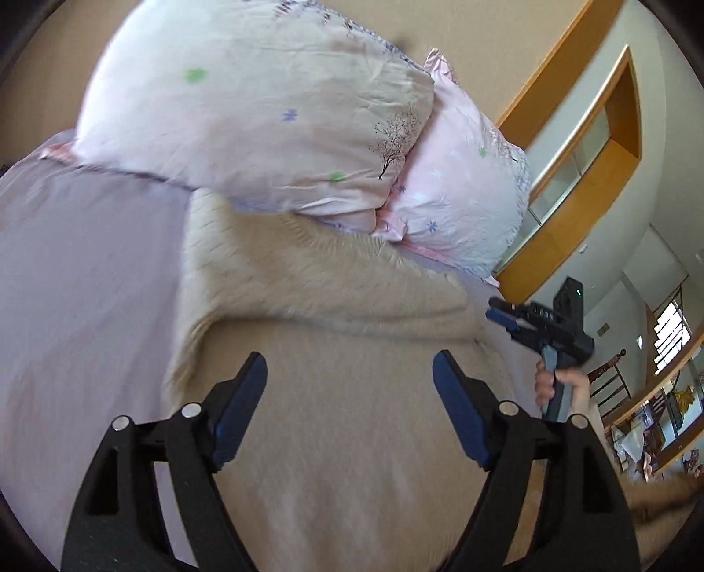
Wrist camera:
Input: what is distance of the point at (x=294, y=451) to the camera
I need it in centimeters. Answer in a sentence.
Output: The point at (x=294, y=451) appears at a camera distance of 15.9 cm.
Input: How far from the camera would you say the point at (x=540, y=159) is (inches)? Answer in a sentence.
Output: Relative to the camera, the point at (x=540, y=159) sits at a depth of 27.0 in.
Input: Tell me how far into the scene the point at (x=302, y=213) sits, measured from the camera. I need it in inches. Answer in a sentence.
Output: In this image, the depth of the point at (x=302, y=213) is roughly 14.8 in.
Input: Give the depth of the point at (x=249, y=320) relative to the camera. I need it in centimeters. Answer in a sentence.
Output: The z-distance from the camera to the point at (x=249, y=320) is 21.7 cm.
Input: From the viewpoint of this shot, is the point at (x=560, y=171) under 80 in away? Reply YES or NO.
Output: YES
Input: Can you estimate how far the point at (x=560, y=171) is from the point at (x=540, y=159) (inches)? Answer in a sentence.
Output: The distance separating the point at (x=540, y=159) and the point at (x=560, y=171) is roughly 30.9 in.
